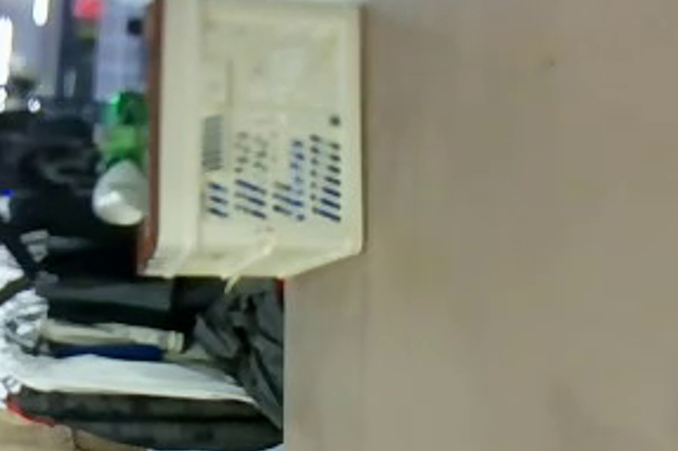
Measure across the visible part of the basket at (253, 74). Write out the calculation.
True size ~ 20.2 cm
Edges: (153, 133), (361, 139)
Size in pixels = sqrt((361 - 153)**2 + (139 - 133)**2) = 208 px
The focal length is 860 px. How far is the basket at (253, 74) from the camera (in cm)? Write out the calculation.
Distance = focal length * true size / size in pixels = 860 * 20.2 / 208 = 83.5 cm
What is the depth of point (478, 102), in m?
0.563
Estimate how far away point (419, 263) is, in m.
0.668
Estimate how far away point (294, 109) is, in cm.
82.0
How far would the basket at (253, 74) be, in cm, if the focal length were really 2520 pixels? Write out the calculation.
Distance = focal length * true size / size in pixels = 2520 * 20.2 / 208 = 244.7 cm
